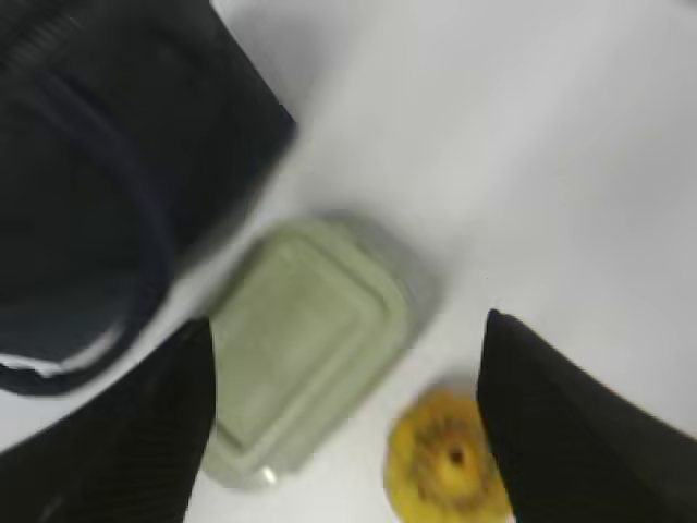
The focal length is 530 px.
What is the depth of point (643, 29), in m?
0.376
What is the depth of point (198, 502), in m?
0.352
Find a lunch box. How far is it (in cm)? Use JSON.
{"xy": [310, 338], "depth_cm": 30.3}
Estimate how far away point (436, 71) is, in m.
0.413
